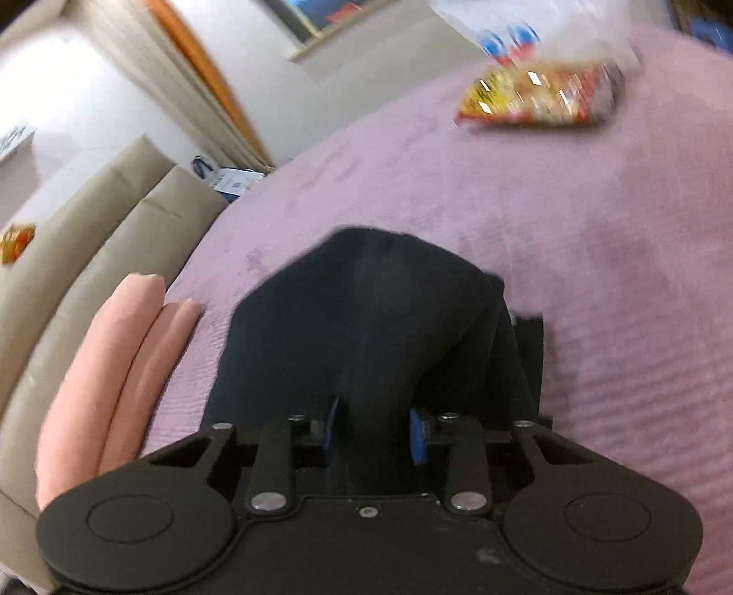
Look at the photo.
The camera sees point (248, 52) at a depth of 4.3 feet.
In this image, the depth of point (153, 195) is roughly 4.0 feet.
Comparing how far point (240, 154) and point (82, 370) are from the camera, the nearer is point (82, 370).
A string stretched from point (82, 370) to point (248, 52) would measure 5.7 feet.
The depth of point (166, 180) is 4.2 feet.
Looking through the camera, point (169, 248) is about 4.0 feet away.
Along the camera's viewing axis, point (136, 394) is 1.8 feet out.
